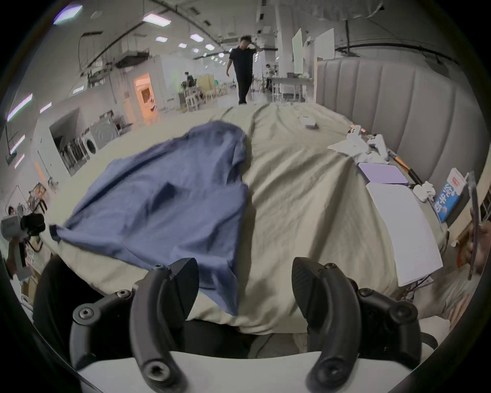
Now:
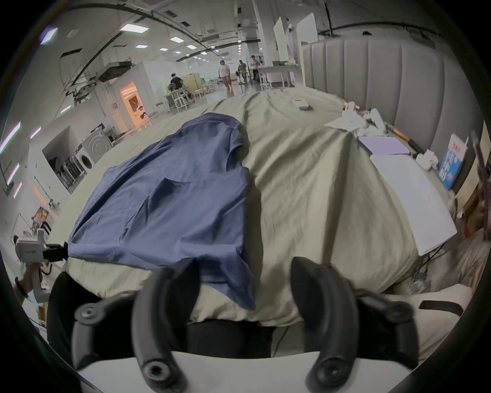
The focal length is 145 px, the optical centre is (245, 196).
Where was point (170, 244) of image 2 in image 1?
[167, 248]
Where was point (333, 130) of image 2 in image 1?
[335, 153]
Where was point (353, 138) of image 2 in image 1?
[353, 164]
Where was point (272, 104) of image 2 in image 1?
[280, 118]
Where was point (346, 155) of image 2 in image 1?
[343, 181]
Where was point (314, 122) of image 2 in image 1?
[318, 142]
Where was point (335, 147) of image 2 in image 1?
[333, 172]
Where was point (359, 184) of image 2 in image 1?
[351, 212]
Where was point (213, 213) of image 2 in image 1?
[210, 225]
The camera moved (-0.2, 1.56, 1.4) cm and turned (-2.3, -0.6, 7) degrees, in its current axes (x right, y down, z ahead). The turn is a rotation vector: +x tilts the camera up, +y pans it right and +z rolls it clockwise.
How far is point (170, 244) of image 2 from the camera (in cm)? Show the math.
In image 1: (167, 248)
Lens distortion: too large to triangulate
Estimated depth: about 15.9 cm
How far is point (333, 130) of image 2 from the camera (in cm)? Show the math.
In image 1: (335, 153)
Lens distortion: too large to triangulate
Estimated depth: about 30.2 cm
